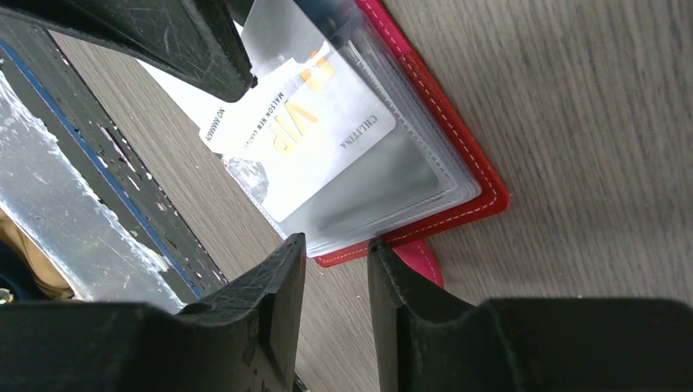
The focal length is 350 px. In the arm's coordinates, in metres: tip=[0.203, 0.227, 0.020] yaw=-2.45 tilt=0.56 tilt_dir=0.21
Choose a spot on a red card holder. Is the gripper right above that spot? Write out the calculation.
Red card holder: pixel (489, 204)
Going straight down, the gripper lands at: (335, 243)
Error right in the picture ≈ 0.054 m
Error up in the picture ≈ 0.035 m
Picture right, in the arm's axes = (cos(yaw), sin(yaw)) = (cos(-2.45), sin(-2.45)) = (-0.770, -0.638)
Picture up, in the arm's axes = (-sin(yaw), cos(yaw)) = (0.638, -0.770)
Move = error right × picture right + error up × picture up = 0.054 × (-0.770, -0.638) + 0.035 × (0.638, -0.770) = (-0.019, -0.061) m
Goal = tip + move = (0.203, 0.227) + (-0.019, -0.061) = (0.184, 0.166) m
Length of the move = √((-0.019)² + (-0.061)²) = 0.064 m
Lined up (within 0.02 m)? 0.064 ≥ 0.02, so no
